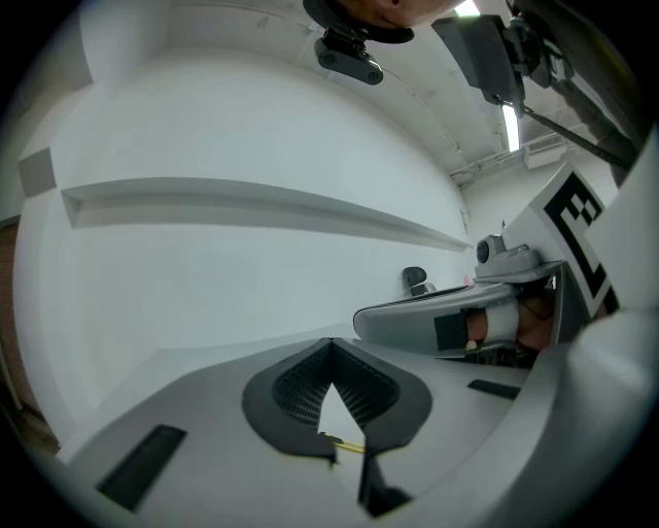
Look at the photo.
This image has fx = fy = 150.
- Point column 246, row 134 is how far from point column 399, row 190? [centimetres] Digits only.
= 117.7
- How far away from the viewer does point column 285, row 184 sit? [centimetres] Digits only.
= 65.5
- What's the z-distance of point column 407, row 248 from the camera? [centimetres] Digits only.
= 137.4
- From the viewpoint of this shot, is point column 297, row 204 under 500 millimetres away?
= no
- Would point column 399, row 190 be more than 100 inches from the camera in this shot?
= no
